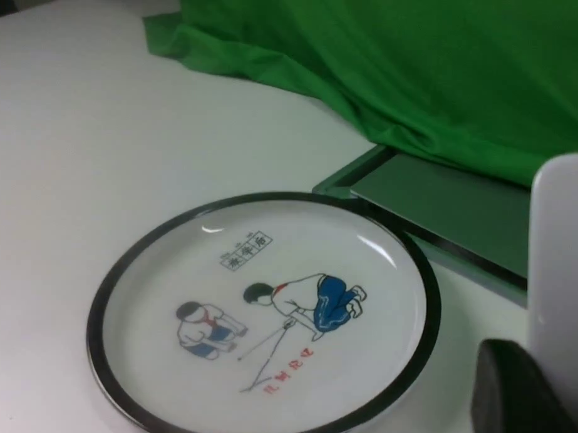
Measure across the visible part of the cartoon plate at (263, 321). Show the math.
Real size ≈ 18.3 cm
Edges: (87, 324), (439, 318)
Apparent size = sqrt((439 - 87)^2 + (324 - 318)^2) = 352 px
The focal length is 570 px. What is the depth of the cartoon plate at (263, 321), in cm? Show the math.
Distance from the camera = focal length * real size / apparent size = 570 * 18.3 / 352 = 29.6 cm
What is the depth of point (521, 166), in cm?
40.9
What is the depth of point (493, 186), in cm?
41.7
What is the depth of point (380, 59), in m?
0.47
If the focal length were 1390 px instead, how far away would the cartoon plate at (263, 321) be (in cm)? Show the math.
Distance from the camera = focal length * real size / apparent size = 1390 * 18.3 / 352 = 72.3 cm
